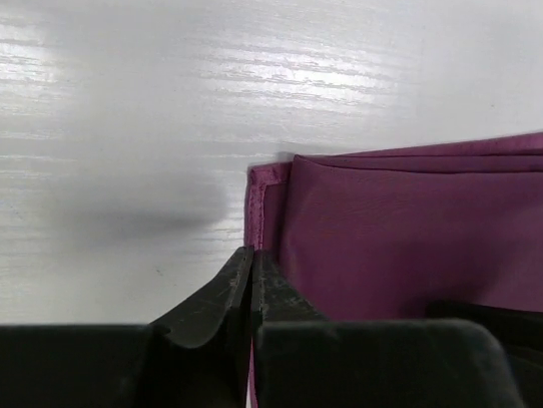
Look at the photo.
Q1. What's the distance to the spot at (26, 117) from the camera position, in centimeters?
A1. 13.2 cm from the camera.

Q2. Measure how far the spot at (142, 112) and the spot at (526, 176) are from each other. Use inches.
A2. About 8.5 in.

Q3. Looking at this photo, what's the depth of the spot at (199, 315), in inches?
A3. Roughly 3.3 in.

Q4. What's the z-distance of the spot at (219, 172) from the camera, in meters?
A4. 0.163 m.

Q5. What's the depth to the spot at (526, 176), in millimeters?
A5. Estimated at 229 mm.

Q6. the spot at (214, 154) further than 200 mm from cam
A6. No

